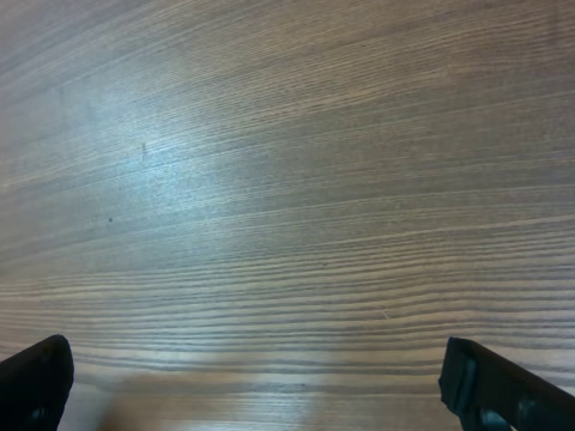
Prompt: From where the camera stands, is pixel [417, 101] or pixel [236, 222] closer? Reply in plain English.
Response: For pixel [417, 101] versus pixel [236, 222], closer to the camera is pixel [417, 101].

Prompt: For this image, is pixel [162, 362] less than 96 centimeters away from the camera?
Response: Yes.

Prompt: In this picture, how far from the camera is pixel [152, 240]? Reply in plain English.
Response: From the viewpoint of this photo, pixel [152, 240] is 41.8 centimeters away.

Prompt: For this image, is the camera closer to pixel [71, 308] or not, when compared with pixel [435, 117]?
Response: No.

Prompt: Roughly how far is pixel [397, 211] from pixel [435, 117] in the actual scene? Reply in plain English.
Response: Pixel [435, 117] lies at a distance from pixel [397, 211] of about 8.3 centimeters.

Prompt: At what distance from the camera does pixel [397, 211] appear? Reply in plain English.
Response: Seen from the camera, pixel [397, 211] lies at a depth of 34.4 centimeters.

